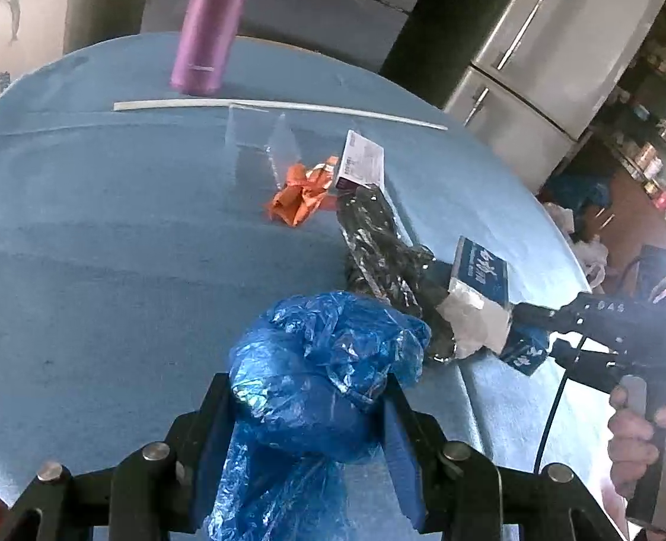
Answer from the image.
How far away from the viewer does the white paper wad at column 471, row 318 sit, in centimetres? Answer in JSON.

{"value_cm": 24}

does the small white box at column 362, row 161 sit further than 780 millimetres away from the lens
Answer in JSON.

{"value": false}

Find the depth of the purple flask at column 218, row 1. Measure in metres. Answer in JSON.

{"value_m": 0.29}

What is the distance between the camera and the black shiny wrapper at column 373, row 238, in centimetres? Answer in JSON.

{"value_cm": 20}

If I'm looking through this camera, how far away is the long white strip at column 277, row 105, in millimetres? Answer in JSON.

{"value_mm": 406}

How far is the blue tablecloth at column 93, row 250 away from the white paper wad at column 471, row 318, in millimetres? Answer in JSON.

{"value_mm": 255}

